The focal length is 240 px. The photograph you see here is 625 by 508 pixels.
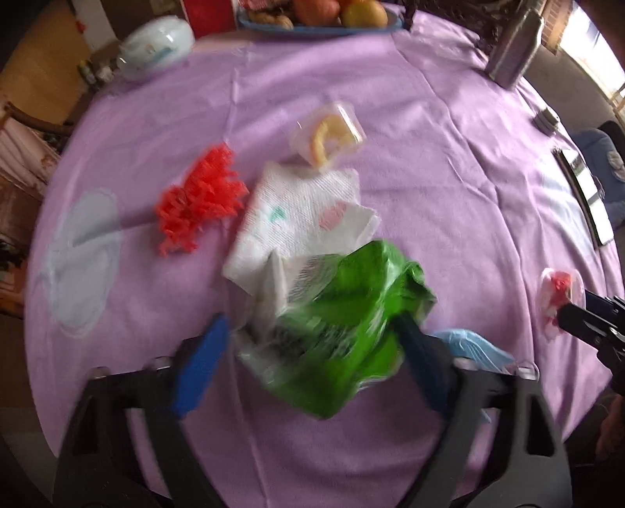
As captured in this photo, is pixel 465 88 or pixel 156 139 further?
pixel 465 88

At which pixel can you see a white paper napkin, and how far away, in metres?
(305,215), 0.161 metres

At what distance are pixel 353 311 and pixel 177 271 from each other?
0.13 metres

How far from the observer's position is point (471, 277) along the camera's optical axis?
0.499 ft

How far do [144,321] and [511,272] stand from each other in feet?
0.97

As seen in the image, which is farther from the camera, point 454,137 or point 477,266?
point 454,137

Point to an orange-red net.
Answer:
[199, 203]

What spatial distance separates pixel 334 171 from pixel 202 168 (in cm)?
9.6

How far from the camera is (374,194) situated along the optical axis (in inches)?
6.77

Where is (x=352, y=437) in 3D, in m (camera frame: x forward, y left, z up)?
(0.119, -0.025, -0.120)

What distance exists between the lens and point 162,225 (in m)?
0.14

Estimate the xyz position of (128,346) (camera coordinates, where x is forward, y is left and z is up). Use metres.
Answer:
(0.134, 0.143, -0.075)

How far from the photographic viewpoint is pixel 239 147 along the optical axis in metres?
0.19

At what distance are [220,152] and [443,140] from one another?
20.0cm

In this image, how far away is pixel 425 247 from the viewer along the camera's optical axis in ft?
0.52

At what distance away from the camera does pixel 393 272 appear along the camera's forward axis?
9.7 cm

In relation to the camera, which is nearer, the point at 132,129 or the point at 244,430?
the point at 244,430

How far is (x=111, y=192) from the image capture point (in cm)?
17.7

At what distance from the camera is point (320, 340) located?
0.293 feet
